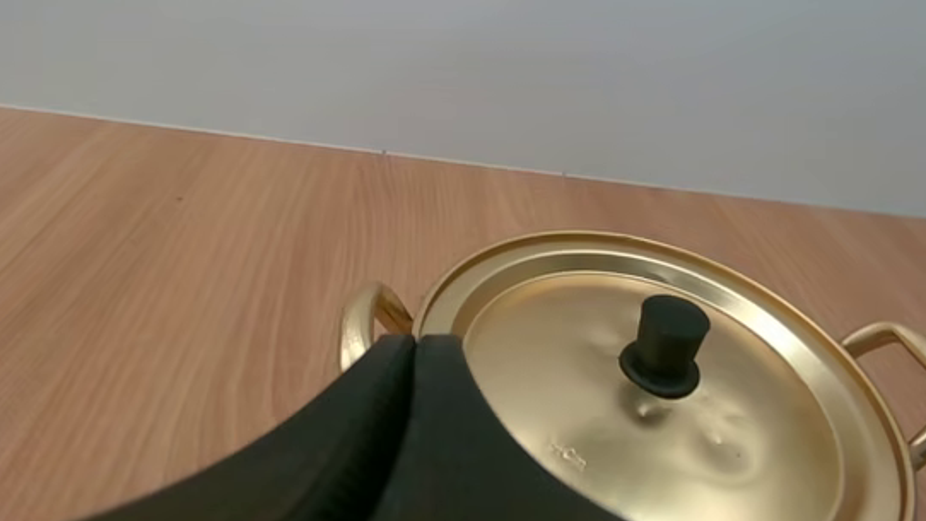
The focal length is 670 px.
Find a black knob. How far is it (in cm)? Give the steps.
Location: (656, 361)
Edges: (649, 392), (688, 301)
Size in the image = √((688 − 649)² + (392 − 301)²) = 99 px
Real size ≈ 3.3 cm
Distance from the camera = focal length × real size / size in the image = 670 × 3.3 / 99 = 22.3 cm
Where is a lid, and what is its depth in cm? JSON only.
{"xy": [744, 444], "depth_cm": 20.9}
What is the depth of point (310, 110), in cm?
47.7
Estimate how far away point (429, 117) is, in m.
0.48
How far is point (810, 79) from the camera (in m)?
0.49
